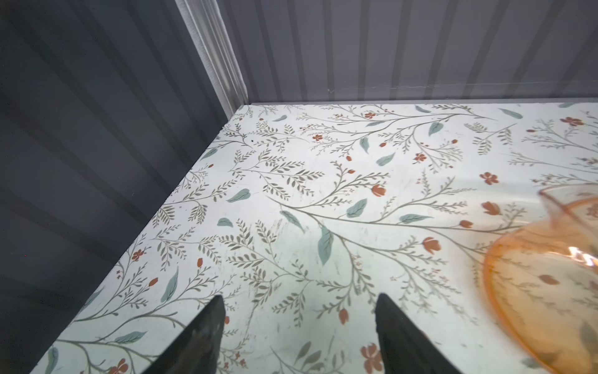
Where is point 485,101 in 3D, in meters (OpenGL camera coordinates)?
(0.274, 0.118, -0.309)

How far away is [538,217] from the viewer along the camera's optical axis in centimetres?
19.4

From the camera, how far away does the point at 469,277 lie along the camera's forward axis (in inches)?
6.86

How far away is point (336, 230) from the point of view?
8.77 inches

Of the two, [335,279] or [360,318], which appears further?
[335,279]

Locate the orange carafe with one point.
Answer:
(549,275)

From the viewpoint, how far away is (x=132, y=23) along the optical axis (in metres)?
0.278

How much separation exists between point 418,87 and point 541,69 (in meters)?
0.154

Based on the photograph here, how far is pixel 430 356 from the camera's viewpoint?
0.204 feet

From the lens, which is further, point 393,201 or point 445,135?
point 445,135

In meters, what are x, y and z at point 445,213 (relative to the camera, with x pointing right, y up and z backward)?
(0.148, -0.024, -0.213)

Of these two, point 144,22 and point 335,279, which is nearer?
point 335,279

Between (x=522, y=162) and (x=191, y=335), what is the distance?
338 millimetres

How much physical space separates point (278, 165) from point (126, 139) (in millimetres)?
207

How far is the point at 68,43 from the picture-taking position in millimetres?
223

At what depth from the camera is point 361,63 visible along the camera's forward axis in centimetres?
36.3

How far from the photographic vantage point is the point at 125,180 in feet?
0.937

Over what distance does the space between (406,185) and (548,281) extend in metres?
0.127
